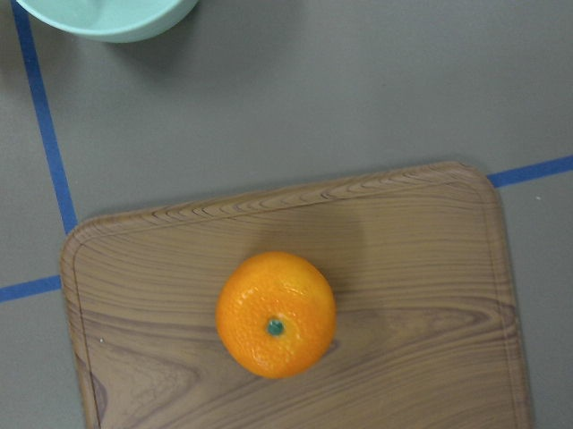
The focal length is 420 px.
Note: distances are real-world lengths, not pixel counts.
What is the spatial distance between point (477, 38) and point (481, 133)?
6.6 cm

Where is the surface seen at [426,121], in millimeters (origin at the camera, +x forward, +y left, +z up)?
(288, -97, 67)

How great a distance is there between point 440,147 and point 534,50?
9.4 centimetres

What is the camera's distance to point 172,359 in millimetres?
282

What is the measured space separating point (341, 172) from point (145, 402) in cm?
20.7

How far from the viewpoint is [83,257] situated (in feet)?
0.928

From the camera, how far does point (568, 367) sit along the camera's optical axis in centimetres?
28.6

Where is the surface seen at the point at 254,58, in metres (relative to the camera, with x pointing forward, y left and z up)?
(0.291, 0.023, 0.111)

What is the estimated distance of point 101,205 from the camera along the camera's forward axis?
0.291 metres

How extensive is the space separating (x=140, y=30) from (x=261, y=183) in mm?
119

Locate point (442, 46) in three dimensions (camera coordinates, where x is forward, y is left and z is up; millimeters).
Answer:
(289, -108, 118)

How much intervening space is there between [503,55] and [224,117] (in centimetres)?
19.9

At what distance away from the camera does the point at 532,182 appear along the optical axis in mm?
287

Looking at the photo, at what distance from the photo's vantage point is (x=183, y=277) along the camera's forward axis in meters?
0.282

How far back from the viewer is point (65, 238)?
29.1cm

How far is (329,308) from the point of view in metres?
0.234

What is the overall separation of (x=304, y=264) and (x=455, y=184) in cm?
11.6

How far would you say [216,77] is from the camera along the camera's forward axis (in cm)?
29.1
